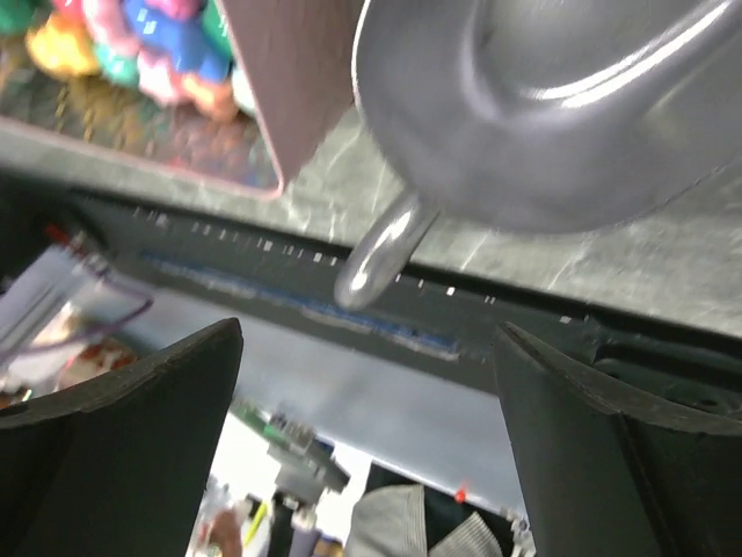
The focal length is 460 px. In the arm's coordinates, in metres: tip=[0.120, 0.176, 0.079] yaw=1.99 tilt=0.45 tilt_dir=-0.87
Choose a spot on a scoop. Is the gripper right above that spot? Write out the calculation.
Scoop: at (557, 105)
Spot straight below the gripper: (397, 270)
Offset right in the picture: about 0.031 m
Offset up in the picture: about 0.048 m
Picture right, in the arm's axes = (cos(yaw), sin(yaw)) = (cos(1.99), sin(1.99)) = (-0.407, 0.913)
Picture up, in the arm's axes = (-sin(yaw), cos(yaw)) = (-0.913, -0.407)
Move = offset right * picture right + offset up * picture up = 0.031 * (-0.407, 0.913) + 0.048 * (-0.913, -0.407) = (-0.056, 0.009) m
Target = tip + move = (0.120, 0.176) + (-0.056, 0.009) = (0.064, 0.185) m
Distance to move = sqrt((-0.056)^2 + 0.009^2) = 0.057 m
Lined up (within 0.02 m)? 0.057 >= 0.02, so no
